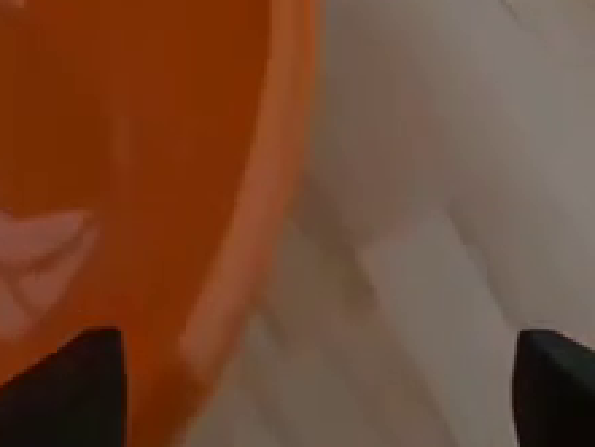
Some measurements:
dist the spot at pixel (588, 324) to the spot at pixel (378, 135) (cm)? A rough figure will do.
6 cm
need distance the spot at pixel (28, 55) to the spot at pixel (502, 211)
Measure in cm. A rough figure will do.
11 cm
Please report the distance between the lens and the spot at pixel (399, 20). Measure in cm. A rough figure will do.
22 cm
